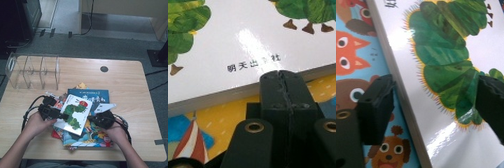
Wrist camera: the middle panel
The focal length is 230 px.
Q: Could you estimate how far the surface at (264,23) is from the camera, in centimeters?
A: approximately 10.7 centimeters
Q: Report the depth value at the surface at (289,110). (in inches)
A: approximately 2.7 inches
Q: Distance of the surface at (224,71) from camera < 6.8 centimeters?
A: no
